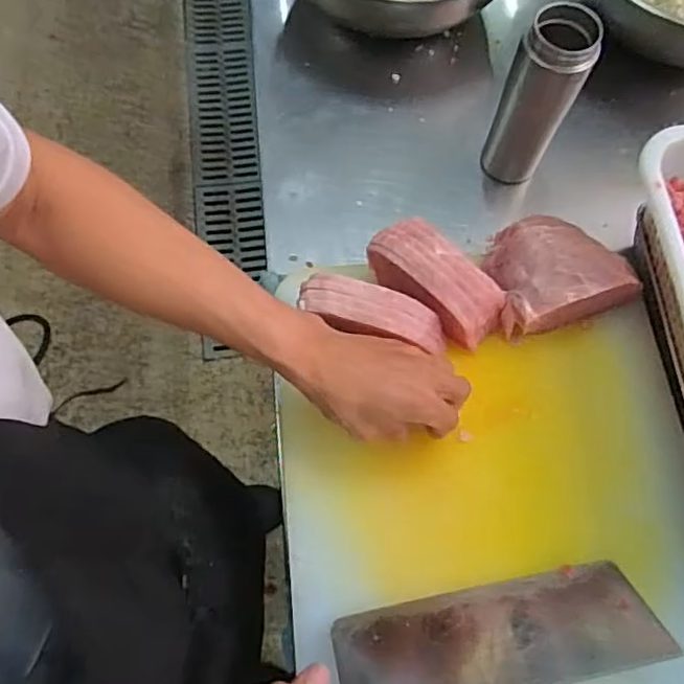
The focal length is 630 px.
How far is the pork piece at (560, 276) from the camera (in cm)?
56.5
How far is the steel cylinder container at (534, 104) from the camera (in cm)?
60.7
